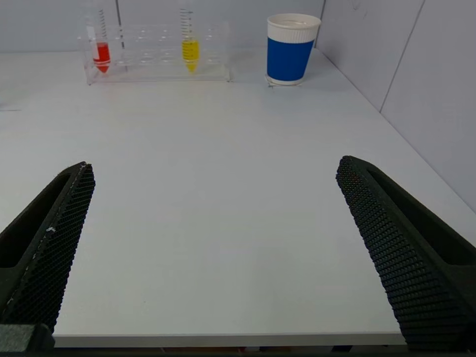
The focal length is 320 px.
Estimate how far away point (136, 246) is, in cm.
27.0
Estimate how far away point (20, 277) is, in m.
0.072
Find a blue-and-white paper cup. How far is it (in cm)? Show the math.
Location: (293, 28)
Edges: (268, 49), (311, 49)
Span in the image = 311 - 268 = 43 px
True span ~ 6.3 cm
Distance = focal length * true span / span in the image = 320 * 6.3 / 43 = 46.9 cm
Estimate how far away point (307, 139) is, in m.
0.393
